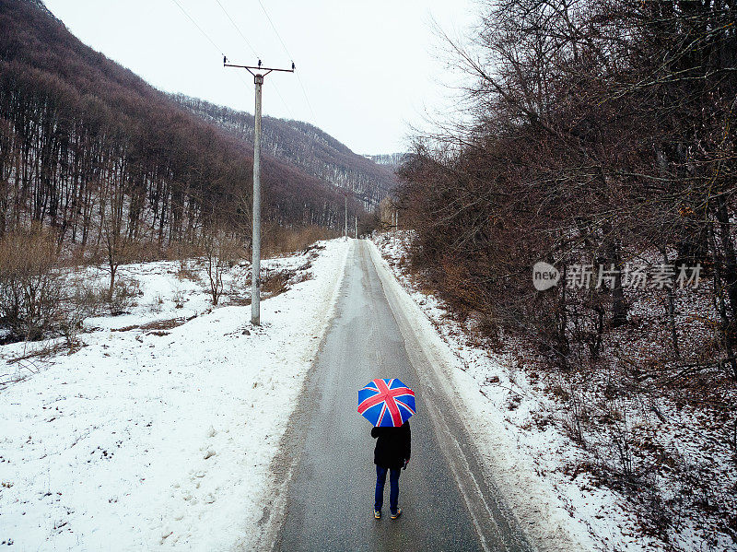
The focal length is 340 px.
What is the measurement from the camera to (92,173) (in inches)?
1890

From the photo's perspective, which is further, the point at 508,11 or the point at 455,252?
the point at 455,252

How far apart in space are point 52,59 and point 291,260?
66.5 meters

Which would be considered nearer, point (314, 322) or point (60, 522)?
point (60, 522)

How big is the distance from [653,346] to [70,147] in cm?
6439

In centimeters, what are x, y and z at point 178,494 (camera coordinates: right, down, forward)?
(-240, 275, 431)

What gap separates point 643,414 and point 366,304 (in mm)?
10760

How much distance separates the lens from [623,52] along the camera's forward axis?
5879 millimetres

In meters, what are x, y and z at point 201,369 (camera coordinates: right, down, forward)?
(-4.01, 2.23, 8.20)

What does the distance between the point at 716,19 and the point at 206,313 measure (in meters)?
15.3

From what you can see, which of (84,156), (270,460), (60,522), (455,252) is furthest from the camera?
(84,156)

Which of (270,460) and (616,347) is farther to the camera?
(616,347)

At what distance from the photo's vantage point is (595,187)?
599 centimetres

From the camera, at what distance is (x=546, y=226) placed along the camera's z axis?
701 centimetres

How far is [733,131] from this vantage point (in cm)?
428

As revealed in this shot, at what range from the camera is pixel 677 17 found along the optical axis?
392 cm

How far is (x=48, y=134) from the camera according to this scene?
44562mm

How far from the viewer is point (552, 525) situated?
3961 mm

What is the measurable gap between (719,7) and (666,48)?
857mm

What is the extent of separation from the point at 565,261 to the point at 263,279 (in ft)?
73.3

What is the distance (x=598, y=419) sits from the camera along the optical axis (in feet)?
19.7

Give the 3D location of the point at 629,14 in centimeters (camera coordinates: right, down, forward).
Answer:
(366, -367, 479)

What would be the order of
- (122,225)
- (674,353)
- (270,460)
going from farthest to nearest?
(122,225) → (674,353) → (270,460)
